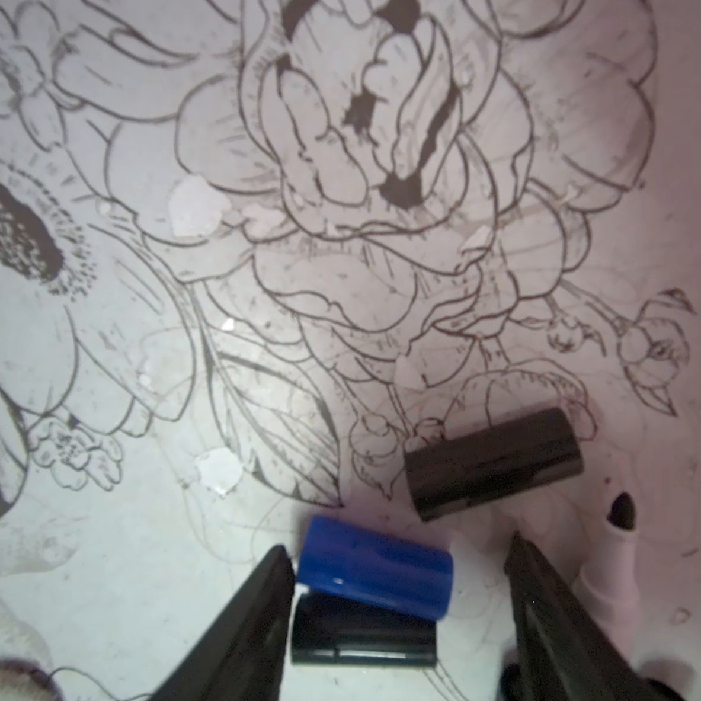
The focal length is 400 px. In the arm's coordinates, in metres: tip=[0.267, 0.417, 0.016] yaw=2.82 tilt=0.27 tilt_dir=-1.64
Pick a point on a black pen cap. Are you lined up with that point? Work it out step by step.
Black pen cap: pixel (346, 632)
Spot straight below the gripper: (400, 570)
Gap right in the image ≈ -0.011 m
Gap up in the image ≈ -0.010 m
Image right, in the arm's axes = (cos(yaw), sin(yaw)) = (cos(2.82), sin(2.82)) = (-0.949, 0.316)
Image up, in the arm's axes = (-sin(yaw), cos(yaw)) = (-0.316, -0.949)
Move = gap right × image right + gap up × image up = -0.011 × (-0.949, 0.316) + (-0.010) × (-0.316, -0.949) = (0.014, 0.006) m
New position = tip + move = (0.267, 0.417) + (0.014, 0.006) = (0.281, 0.423) m
Length of the move = √(0.014² + 0.006²) = 0.015 m
Lined up (within 0.02 m)? 0.015 < 0.02, so yes
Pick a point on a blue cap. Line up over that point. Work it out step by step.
Blue cap: pixel (362, 565)
Spot straight below the gripper: (400, 570)
Gap right in the image ≈ -0.007 m
Gap up in the image ≈ 0.006 m
Image right, in the arm's axes = (cos(yaw), sin(yaw)) = (cos(2.82), sin(2.82)) = (-0.949, 0.316)
Image up, in the arm's axes = (-sin(yaw), cos(yaw)) = (-0.316, -0.949)
Move = gap right × image right + gap up × image up = -0.007 × (-0.949, 0.316) + 0.006 × (-0.316, -0.949) = (0.005, -0.008) m
New position = tip + move = (0.267, 0.417) + (0.005, -0.008) = (0.272, 0.409) m
Length of the move = √(0.005² + (-0.008)²) = 0.009 m
Lined up before the move (within 0.02 m)? 0.009 < 0.02, so yes
